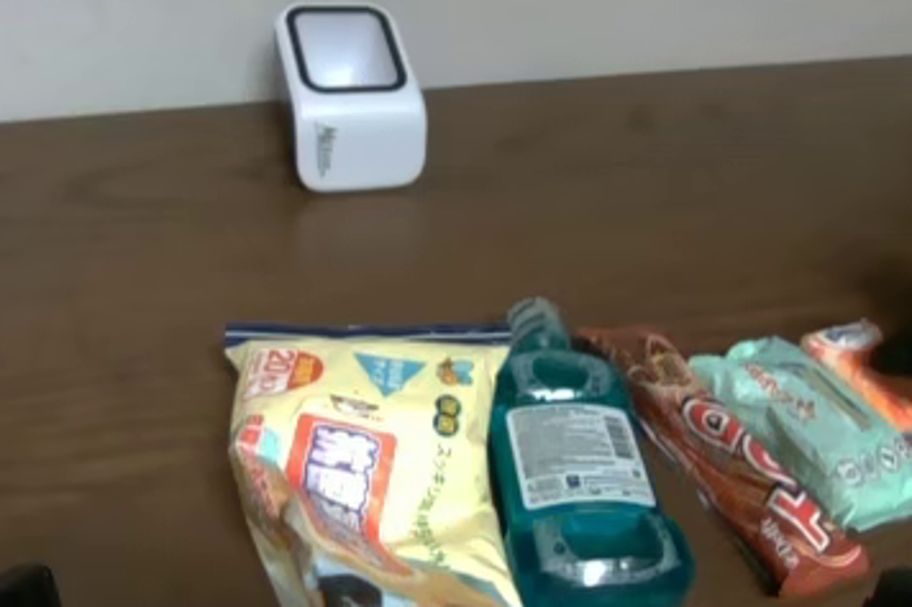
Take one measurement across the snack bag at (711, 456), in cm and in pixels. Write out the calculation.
True size ≈ 16.5 cm
Endpoints: (594, 331), (831, 583)
Size in pixels = √((831 − 594)² + (583 − 331)²) = 346 px
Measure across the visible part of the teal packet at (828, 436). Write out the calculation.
True size ≈ 12.0 cm
Endpoints: (739, 344), (906, 517)
Size in pixels = √((906 − 739)² + (517 − 344)²) = 240 px
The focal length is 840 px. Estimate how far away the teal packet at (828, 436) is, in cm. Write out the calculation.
Distance from the camera = focal length × true size ÷ size in pixels = 840 × 12.0 ÷ 240 = 42.0 cm
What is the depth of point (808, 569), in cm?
36.2
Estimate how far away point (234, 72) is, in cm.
62.8
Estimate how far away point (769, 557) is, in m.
0.371
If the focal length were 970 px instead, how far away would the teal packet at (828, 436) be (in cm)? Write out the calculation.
Distance from the camera = focal length × true size ÷ size in pixels = 970 × 12.0 ÷ 240 = 48.5 cm
